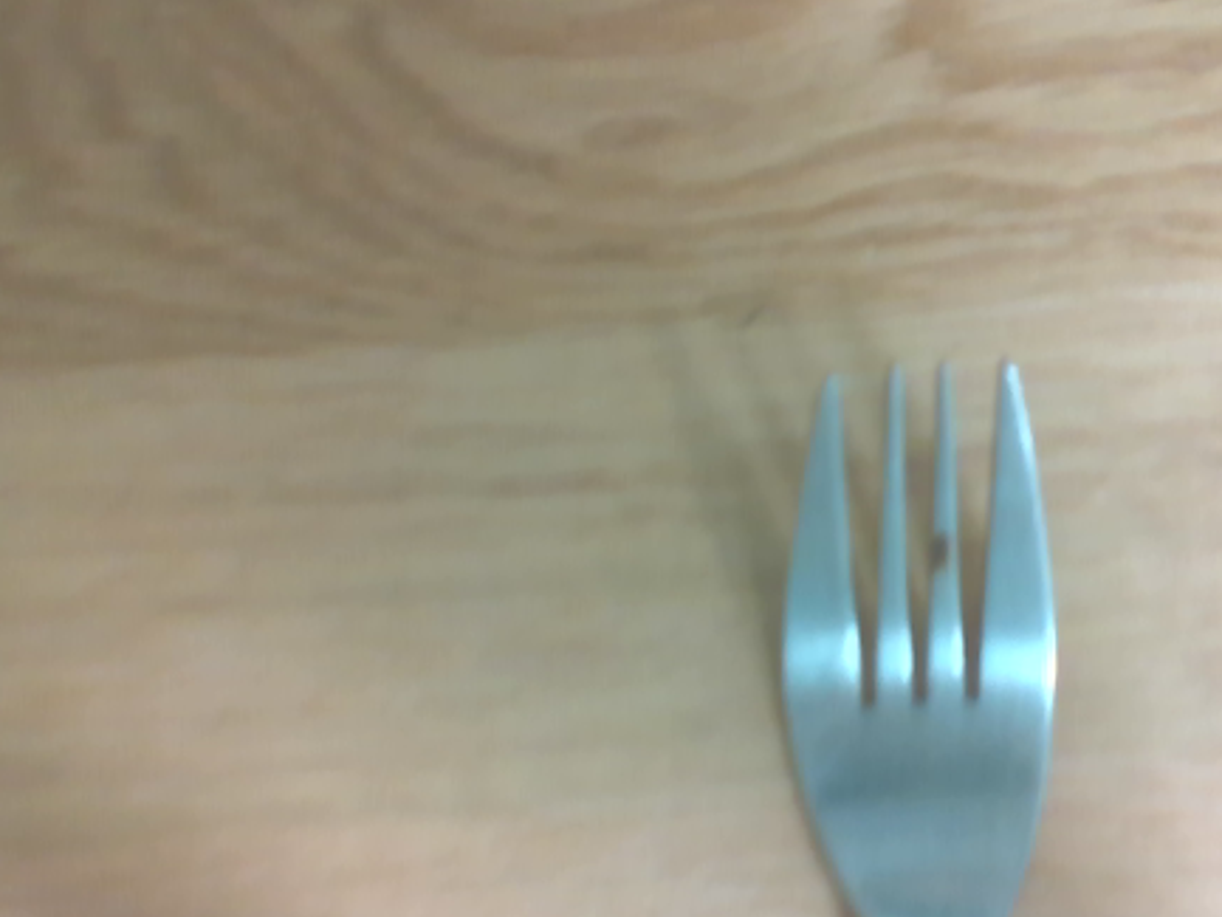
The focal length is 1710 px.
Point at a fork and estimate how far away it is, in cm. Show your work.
Pixel: (918, 771)
Edge pixels: (814, 821), (1037, 821)
Apparent size = 1037 - 814 = 223 px
Real size ≈ 2.3 cm
Depth = focal length × real size / apparent size = 1710 × 2.3 / 223 = 17.6 cm
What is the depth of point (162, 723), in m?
0.180
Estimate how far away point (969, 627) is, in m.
0.178
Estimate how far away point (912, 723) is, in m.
0.176
